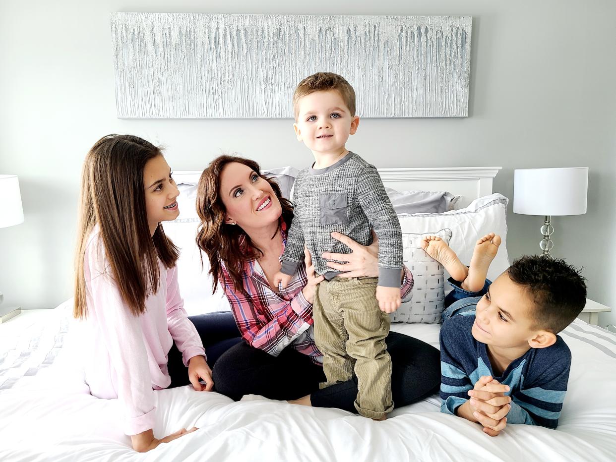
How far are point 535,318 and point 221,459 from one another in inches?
29.7

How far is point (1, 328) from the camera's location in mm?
2162

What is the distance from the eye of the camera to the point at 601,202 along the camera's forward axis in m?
2.71

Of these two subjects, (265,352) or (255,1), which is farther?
(255,1)

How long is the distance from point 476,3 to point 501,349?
7.43ft

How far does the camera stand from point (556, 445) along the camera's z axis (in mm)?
858

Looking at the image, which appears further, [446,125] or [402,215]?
[446,125]

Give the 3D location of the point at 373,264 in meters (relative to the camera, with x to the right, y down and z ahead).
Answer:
(0.18, 0.09, 1.18)

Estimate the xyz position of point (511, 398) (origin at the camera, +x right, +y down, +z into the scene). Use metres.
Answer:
(0.51, 0.42, 1.06)

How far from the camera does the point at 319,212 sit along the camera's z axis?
3.99 feet

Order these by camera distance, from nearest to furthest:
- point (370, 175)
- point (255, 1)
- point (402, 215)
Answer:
point (370, 175), point (402, 215), point (255, 1)

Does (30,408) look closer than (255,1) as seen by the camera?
Yes

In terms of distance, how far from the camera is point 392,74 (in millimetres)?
2504

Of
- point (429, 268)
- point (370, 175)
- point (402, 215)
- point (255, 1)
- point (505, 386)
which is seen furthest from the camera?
point (255, 1)

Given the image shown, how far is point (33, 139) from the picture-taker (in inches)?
98.7

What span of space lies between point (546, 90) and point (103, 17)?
2672 millimetres

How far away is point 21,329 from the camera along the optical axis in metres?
1.96

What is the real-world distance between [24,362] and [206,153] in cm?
153

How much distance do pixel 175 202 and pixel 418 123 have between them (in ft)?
6.19

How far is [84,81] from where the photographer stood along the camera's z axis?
2.47 meters

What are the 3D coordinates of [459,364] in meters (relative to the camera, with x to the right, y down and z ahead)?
(0.40, 0.35, 1.12)

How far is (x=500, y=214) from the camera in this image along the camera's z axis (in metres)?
2.03

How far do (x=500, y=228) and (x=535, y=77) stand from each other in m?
1.23
